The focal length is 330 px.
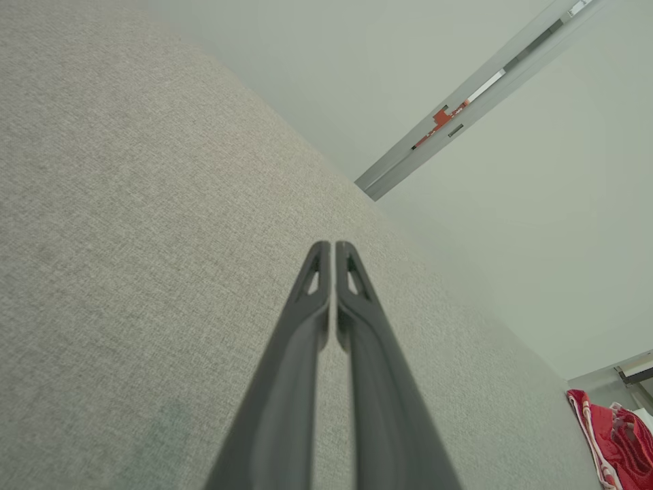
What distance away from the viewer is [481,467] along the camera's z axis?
0.28 meters

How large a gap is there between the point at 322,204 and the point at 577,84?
0.61 metres

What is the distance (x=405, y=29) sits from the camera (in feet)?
1.96

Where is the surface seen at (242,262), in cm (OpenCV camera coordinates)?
(-5.7, 1.2, 22.6)

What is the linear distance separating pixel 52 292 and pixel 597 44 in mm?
835

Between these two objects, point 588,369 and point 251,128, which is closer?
point 251,128

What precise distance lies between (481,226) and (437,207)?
122 millimetres

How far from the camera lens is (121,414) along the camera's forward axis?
0.14 metres

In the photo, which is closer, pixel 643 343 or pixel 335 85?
pixel 335 85

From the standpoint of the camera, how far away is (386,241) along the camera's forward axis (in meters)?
0.40

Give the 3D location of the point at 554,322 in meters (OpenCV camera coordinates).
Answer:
(0.667, 0.226, 0.973)

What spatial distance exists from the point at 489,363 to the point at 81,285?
41.9 centimetres

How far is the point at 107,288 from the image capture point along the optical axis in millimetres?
163

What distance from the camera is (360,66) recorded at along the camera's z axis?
64.1cm

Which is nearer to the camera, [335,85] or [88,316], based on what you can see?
[88,316]

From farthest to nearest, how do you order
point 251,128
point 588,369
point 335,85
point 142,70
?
1. point 588,369
2. point 335,85
3. point 251,128
4. point 142,70

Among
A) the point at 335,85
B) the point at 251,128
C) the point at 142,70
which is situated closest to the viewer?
the point at 142,70

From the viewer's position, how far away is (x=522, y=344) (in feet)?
1.84

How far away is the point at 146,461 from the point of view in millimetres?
141

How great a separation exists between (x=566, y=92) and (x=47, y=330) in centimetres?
82.5

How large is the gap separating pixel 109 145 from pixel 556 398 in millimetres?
668

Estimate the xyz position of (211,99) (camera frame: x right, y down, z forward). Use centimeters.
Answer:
(-11.3, -14.5, 32.1)

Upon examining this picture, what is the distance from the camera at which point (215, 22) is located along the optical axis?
24.59 inches
